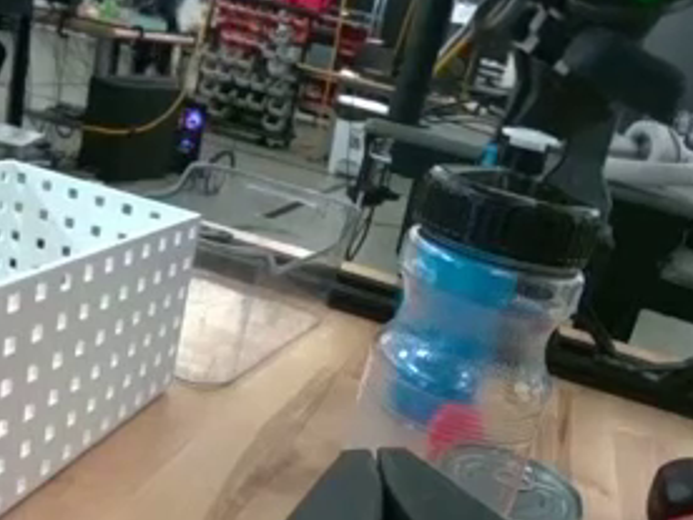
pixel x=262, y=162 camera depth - 16.8 ft
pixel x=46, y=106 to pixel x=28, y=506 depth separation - 14.9 ft
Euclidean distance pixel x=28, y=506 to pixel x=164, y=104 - 14.8 ft
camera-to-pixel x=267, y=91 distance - 15.8 ft
